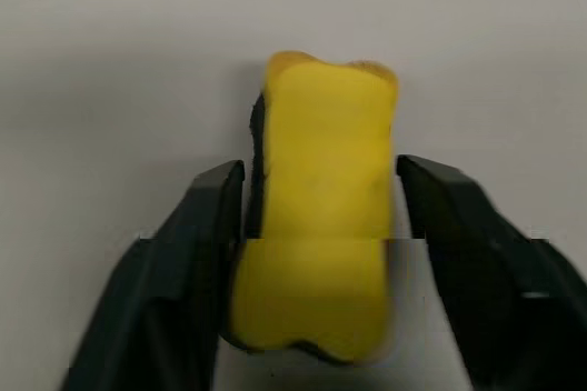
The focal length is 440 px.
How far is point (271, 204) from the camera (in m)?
0.096
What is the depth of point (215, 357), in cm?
8.0
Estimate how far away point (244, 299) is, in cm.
8.7
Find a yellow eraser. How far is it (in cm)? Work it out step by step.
Position in the image: (320, 226)
Opposite edges: (304, 348), (344, 64)
Size in the image = √((344 − 304)² + (348 − 64)²) = 287 px
Actual size ≈ 6.5 cm
Depth = focal length × actual size ÷ size in the image = 440 × 6.5 ÷ 287 = 10.0 cm
